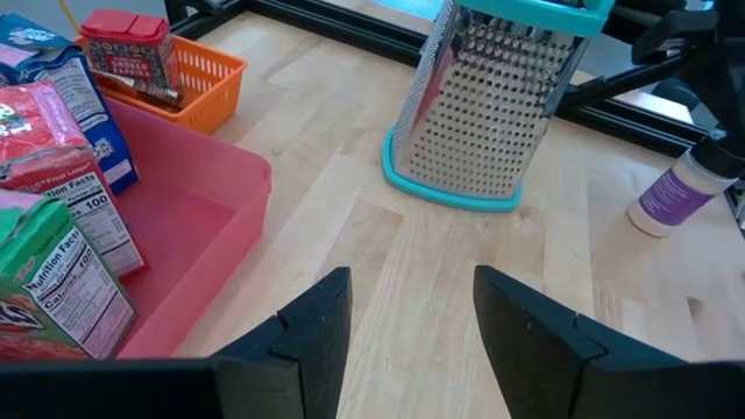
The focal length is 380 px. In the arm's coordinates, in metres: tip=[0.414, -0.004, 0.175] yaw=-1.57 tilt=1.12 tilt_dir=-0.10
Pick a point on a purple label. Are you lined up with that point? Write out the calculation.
Purple label: pixel (673, 193)
Going straight down, the gripper lands: below the image
Error right in the image ≈ 0.314 m
Error up in the image ≈ 0.210 m
Image right, in the arm's axes = (cos(yaw), sin(yaw)) = (cos(-1.57), sin(-1.57)) = (0.001, -1.000)
Image up, in the arm's axes = (-sin(yaw), cos(yaw)) = (1.000, 0.001)
Move = error right * image right + error up * image up = 0.314 * (0.001, -1.000) + 0.210 * (1.000, 0.001) = (0.210, -0.314) m
Target = tip + move = (0.414, -0.004) + (0.210, -0.314) = (0.624, -0.318) m
Length of the move = sqrt(0.210^2 + (-0.314)^2) = 0.378 m
Lined up (within 0.02 m)? 0.378 >= 0.02, so no
